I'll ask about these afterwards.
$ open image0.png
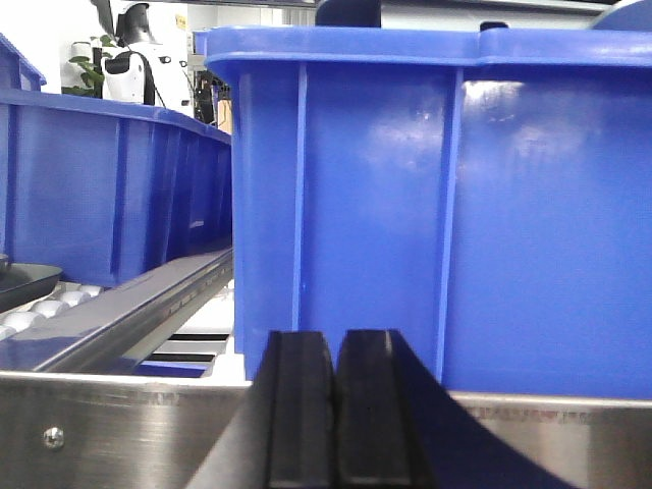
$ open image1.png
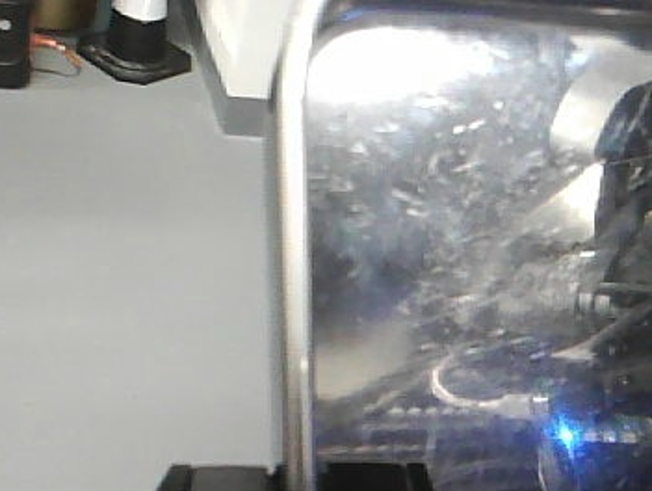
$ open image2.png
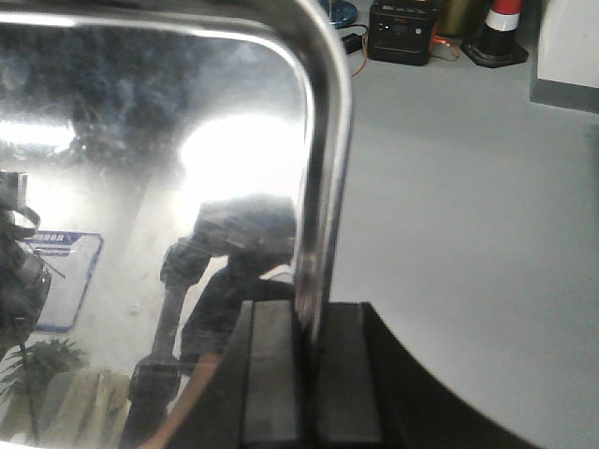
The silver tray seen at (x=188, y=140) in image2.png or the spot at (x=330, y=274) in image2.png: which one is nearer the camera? The spot at (x=330, y=274) in image2.png.
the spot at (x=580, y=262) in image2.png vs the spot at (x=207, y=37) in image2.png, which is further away The farther one is the spot at (x=580, y=262) in image2.png.
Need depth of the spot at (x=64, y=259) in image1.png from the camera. The spot at (x=64, y=259) in image1.png sits about 173.7 cm away.
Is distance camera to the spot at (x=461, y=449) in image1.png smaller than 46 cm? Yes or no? Yes
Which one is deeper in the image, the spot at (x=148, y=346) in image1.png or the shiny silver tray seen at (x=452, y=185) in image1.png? Probably the spot at (x=148, y=346) in image1.png.
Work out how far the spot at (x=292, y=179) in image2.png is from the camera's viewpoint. 16.2 cm or so.
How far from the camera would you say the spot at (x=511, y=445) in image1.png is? Estimated at 19.8 cm.
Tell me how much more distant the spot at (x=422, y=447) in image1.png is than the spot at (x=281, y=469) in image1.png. 7.9 cm, approximately.
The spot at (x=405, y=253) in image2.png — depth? I'd estimate 151.7 cm.
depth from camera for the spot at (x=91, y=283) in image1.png It's about 169.7 cm away.
